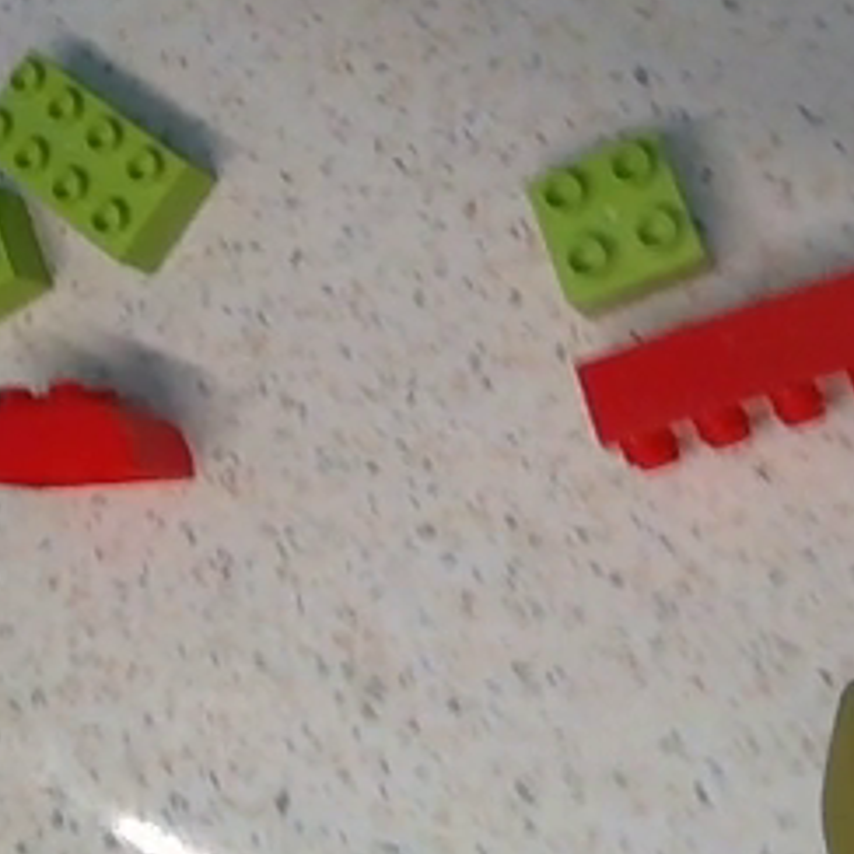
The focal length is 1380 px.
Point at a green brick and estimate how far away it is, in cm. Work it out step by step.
Pixel: (54, 134)
Opposite edges: (57, 209), (125, 116)
Size in the image = √((125 - 57)² + (209 - 116)²) = 115 px
True size ≈ 3.0 cm
Distance = focal length · true size / size in the image = 1380 · 3.0 / 115 = 36.0 cm
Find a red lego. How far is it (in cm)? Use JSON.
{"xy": [838, 327], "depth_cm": 26.9}
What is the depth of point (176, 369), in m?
0.359
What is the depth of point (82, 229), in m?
0.357
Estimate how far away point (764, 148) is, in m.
0.313
